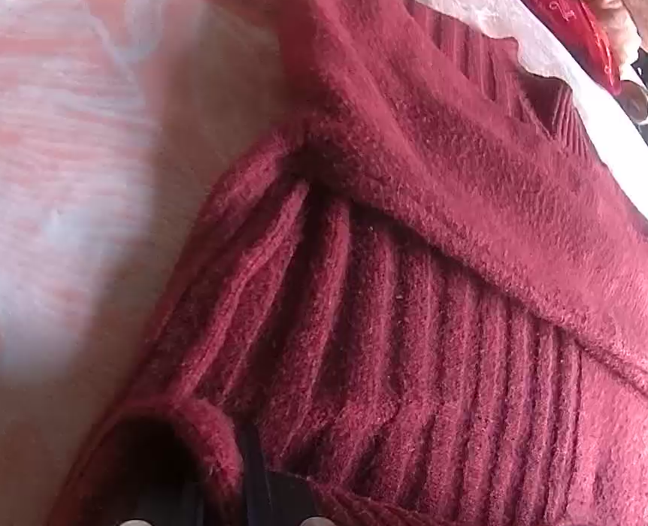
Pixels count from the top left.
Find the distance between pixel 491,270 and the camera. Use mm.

Approximately 194 millimetres.

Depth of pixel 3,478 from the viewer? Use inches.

The camera is 3.6 inches from pixel 3,478.

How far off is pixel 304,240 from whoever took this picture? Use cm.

Approximately 16.1 centimetres.

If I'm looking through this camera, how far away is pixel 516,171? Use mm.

About 219 millimetres.

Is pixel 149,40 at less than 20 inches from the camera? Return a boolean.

True

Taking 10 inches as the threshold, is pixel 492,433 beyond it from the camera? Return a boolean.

False

